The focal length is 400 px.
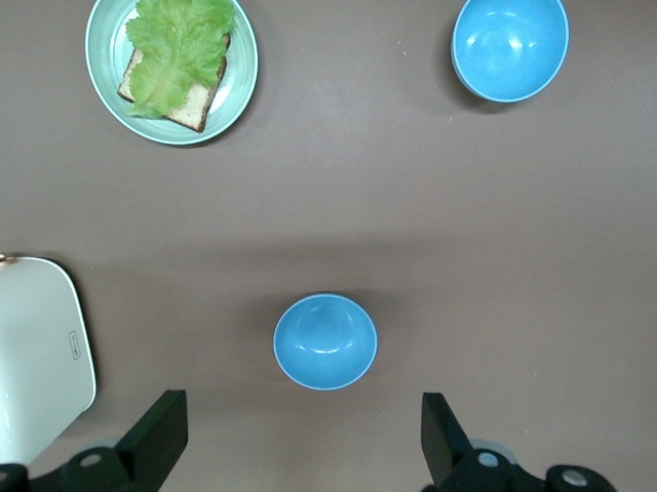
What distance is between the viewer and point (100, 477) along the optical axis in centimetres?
9.6

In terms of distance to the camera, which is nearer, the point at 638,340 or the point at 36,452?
the point at 36,452

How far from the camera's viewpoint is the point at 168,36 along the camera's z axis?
0.46 metres

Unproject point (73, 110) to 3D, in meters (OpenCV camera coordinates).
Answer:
(-0.325, -0.177, 0.496)

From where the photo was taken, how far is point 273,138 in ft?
1.68

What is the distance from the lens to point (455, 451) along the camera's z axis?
11.3 cm

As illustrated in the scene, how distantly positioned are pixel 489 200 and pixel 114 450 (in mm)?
520

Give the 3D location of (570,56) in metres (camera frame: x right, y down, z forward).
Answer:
(0.303, -0.247, 0.502)

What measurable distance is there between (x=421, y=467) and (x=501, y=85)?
56.8 centimetres

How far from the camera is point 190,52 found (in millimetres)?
459

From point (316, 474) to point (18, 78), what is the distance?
2.235 feet

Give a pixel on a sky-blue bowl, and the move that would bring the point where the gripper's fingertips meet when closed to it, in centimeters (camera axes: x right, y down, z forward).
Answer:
[511,46], offset (23.4, -31.6, 32.6)

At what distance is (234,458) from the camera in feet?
1.99

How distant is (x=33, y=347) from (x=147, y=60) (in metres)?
0.35

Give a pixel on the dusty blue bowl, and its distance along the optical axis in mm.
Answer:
[324, 341], 561 mm

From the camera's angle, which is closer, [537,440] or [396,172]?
[396,172]

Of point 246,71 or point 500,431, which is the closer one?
point 246,71

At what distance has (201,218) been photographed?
52.9 cm

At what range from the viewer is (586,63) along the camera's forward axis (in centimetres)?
50.4
